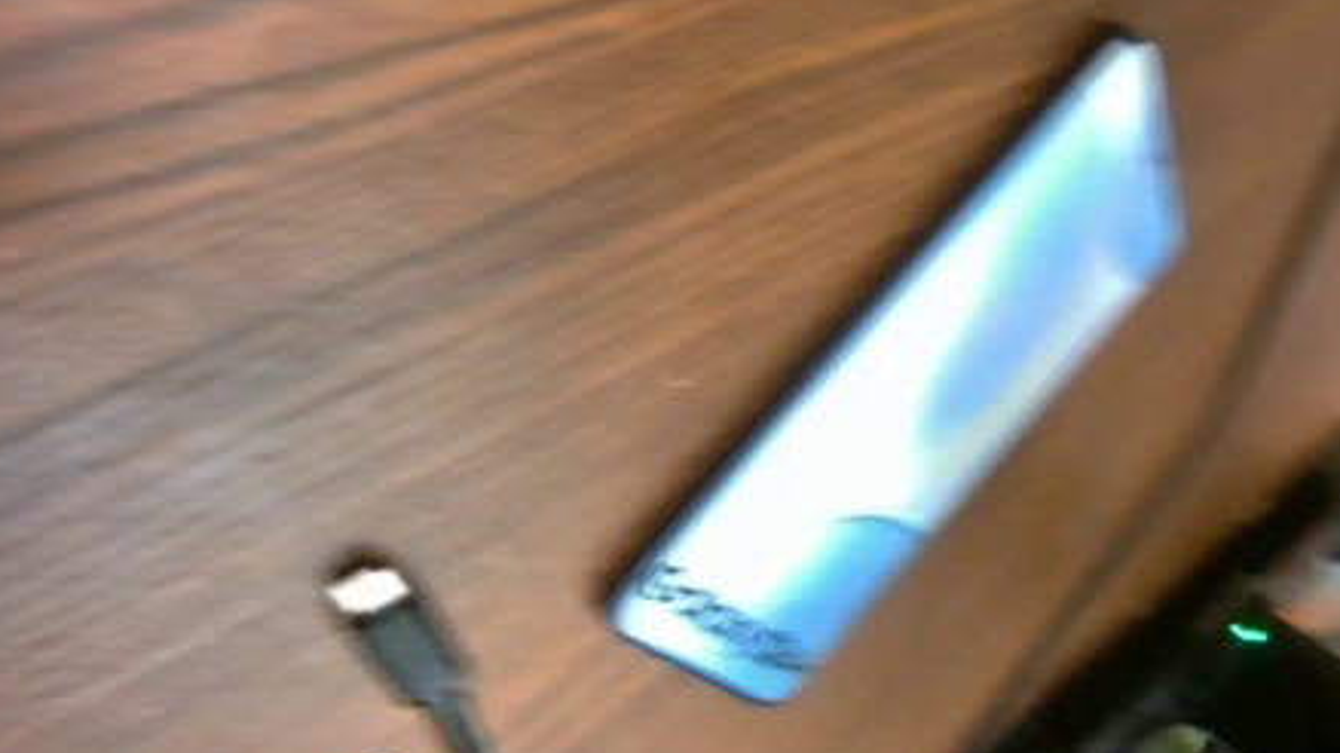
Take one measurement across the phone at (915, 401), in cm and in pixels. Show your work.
Real span ≈ 16.6 cm
Edges: (684, 665), (1168, 116)
Span in pixels = √((1168 − 684)² + (665 − 116)²) = 732 px
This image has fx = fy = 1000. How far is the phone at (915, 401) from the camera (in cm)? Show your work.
Depth = focal length × real span ÷ span in pixels = 1000 × 16.6 ÷ 732 = 22.7 cm
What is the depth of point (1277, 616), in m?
0.418
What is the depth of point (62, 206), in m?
0.102
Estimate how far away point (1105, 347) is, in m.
0.274
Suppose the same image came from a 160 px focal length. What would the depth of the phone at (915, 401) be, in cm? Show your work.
Depth = focal length × real span ÷ span in pixels = 160 × 16.6 ÷ 732 = 3.6 cm
